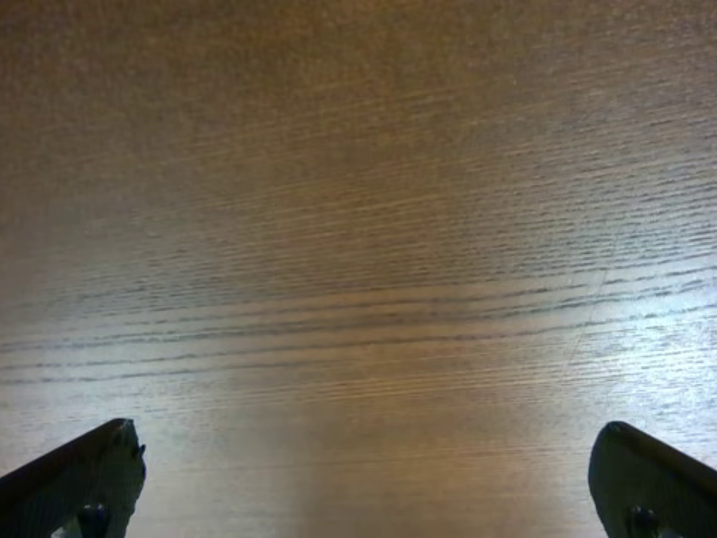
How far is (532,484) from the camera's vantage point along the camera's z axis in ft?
0.83

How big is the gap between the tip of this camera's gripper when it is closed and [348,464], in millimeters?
180

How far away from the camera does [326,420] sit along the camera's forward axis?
248 mm

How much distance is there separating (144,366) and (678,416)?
0.852 feet

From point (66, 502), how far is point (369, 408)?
0.586ft

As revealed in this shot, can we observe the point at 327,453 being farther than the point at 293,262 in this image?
Yes

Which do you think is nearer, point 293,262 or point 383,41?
point 383,41

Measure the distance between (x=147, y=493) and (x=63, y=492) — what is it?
0.844ft

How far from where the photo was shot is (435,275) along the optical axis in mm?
204

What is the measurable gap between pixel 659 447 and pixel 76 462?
93 millimetres

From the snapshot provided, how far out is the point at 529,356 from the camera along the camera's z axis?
0.22 metres

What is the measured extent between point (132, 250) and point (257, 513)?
0.572ft

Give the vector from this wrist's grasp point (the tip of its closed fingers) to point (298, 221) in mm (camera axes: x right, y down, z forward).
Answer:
(-26, -54, 106)

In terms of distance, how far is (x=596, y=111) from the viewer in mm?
168

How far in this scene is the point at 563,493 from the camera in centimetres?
25.2

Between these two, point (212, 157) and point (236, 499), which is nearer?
point (212, 157)

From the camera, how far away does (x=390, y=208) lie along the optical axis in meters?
0.19

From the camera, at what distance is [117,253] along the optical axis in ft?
0.72

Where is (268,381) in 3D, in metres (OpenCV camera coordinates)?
(-0.045, 0.056, 0.241)

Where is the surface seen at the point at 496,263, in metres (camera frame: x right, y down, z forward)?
(0.057, -0.002, 0.198)

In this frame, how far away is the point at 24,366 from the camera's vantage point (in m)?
0.26

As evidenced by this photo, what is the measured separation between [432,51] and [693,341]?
0.16 metres

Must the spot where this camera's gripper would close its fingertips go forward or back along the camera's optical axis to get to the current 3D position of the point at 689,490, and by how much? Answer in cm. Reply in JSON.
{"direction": "back", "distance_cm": 2.8}

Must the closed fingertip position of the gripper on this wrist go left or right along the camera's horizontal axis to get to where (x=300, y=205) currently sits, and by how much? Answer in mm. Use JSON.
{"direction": "left", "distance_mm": 25}

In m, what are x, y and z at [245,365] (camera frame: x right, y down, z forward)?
(-0.055, 0.047, 0.238)

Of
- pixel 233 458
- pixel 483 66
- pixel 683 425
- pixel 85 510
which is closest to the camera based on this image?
pixel 85 510

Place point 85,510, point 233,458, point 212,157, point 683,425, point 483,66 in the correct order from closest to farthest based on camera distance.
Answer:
point 85,510 → point 483,66 → point 212,157 → point 683,425 → point 233,458
